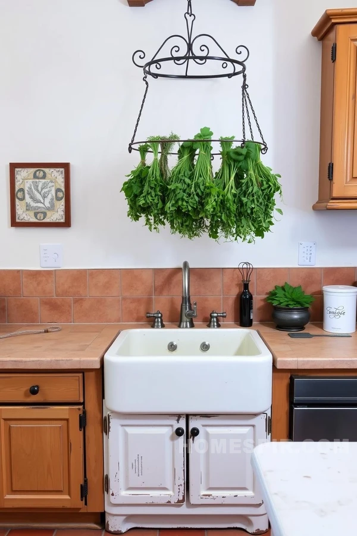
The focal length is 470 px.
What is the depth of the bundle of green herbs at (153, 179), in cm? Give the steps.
Endpoints: (152, 139), (152, 230)
Physical size ~ 36.1 cm
Size in pixels = 230 - 139 = 91 px
Depth = focal length * physical size / size in pixels = 470 * 36.1 / 91 = 186.5 cm
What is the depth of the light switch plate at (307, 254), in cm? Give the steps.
Endpoints: (306, 241), (306, 266)
Physical size ~ 12.6 cm
Size in pixels = 266 - 241 = 25 px
Depth = focal length * physical size / size in pixels = 470 * 12.6 / 25 = 236.9 cm
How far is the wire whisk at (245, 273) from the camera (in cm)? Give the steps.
Endpoints: (245, 261), (245, 282)
Physical size ~ 10.8 cm
Size in pixels = 282 - 261 = 21 px
Depth = focal length * physical size / size in pixels = 470 * 10.8 / 21 = 241.7 cm
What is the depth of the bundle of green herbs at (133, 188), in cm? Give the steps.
Endpoints: (144, 144), (131, 220)
Physical size ~ 31.2 cm
Size in pixels = sqrt((144 - 131)**2 + (220 - 144)**2) = 77 px
Depth = focal length * physical size / size in pixels = 470 * 31.2 / 77 = 190.4 cm
